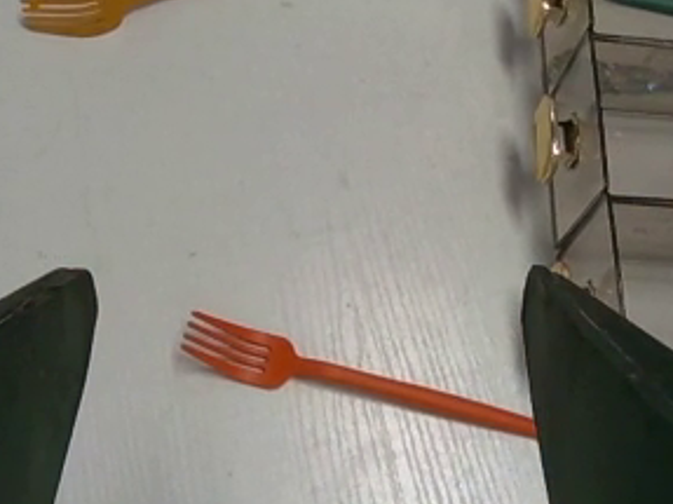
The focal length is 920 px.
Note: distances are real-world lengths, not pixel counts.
Could you work out the distance between the spot at pixel (245, 462) and the spot at pixel (596, 55)? -> 23.5 centimeters
What is the depth value of the spot at pixel (596, 55)? -> 41.0 centimeters
The spot at pixel (376, 486) vs the spot at pixel (505, 45): is the first one farther from the camera? -> no
Camera-to-spot at pixel (498, 294) range? -> 41.3 centimeters
From the camera, how far is the spot at pixel (10, 24)? -> 44.3 centimeters
